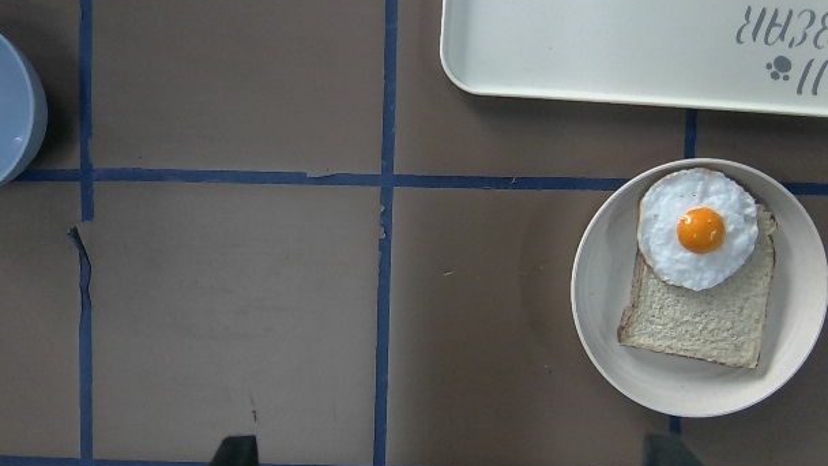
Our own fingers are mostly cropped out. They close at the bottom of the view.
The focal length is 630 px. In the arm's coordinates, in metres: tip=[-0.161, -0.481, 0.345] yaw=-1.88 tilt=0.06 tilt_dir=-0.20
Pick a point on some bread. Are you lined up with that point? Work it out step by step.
Bread: at (714, 324)
Where the gripper would land: (414, 274)
Offset right in the image ≈ 0.234 m
Offset up in the image ≈ -0.039 m
Image right, in the arm's axes = (cos(yaw), sin(yaw)) = (cos(-1.88), sin(-1.88)) = (-0.304, -0.953)
Image up, in the arm's axes = (-sin(yaw), cos(yaw)) = (0.953, -0.304)
Move = offset right · image right + offset up · image up = 0.234 · (-0.304, -0.953) + (-0.039) · (0.953, -0.304) = (-0.108, -0.211) m
Target = tip + move = (-0.161, -0.481) + (-0.108, -0.211) = (-0.269, -0.692) m
Distance to move = √((-0.108)² + (-0.211)²) = 0.237 m
Lined up (within 0.02 m)? 0.237 ≥ 0.02, so no
